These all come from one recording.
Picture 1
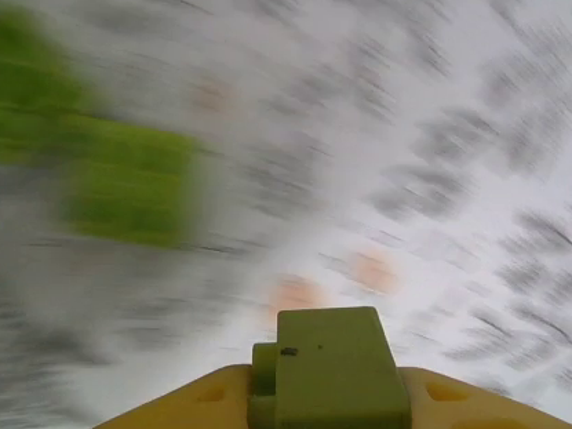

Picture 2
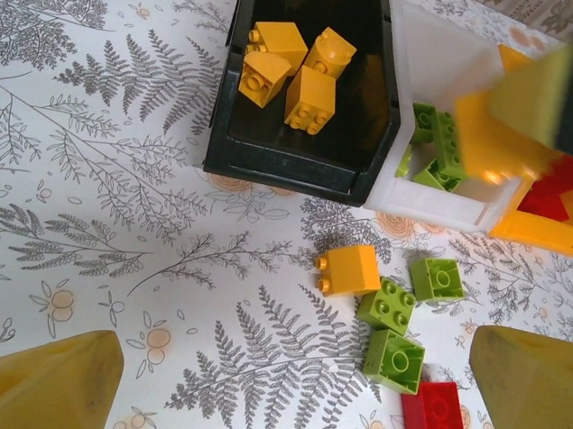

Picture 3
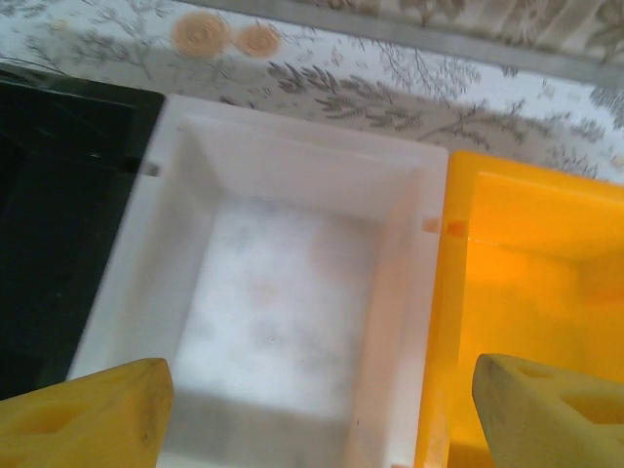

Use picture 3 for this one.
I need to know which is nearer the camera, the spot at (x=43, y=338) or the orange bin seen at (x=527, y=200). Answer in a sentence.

That's the orange bin seen at (x=527, y=200).

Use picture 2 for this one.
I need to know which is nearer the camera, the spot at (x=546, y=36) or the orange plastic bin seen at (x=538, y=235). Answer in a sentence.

That would be the orange plastic bin seen at (x=538, y=235).

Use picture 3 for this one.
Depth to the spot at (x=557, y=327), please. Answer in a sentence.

I'd estimate 216 millimeters.

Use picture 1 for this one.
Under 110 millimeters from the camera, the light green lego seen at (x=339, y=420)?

yes

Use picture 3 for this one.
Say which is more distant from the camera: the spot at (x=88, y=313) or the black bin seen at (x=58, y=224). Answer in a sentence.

It would be the black bin seen at (x=58, y=224).

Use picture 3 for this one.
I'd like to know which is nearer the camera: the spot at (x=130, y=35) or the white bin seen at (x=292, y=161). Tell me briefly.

the white bin seen at (x=292, y=161)

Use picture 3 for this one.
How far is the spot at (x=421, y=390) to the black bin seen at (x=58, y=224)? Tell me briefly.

Close to 216 millimeters.

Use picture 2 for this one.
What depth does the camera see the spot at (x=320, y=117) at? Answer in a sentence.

It's 286 millimeters away.

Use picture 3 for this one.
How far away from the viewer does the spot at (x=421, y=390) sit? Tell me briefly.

Looks like 133 millimeters.

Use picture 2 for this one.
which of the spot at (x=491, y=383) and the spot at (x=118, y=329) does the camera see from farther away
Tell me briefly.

The spot at (x=118, y=329), by depth.

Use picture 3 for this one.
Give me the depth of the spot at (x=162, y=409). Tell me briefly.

About 90 millimeters from the camera.

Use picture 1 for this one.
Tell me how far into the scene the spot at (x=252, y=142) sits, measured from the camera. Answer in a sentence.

The depth is 167 millimeters.

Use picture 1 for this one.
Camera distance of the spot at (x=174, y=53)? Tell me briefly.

164 millimeters from the camera.

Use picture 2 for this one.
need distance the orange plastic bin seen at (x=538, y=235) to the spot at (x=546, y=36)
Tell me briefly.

~446 millimeters

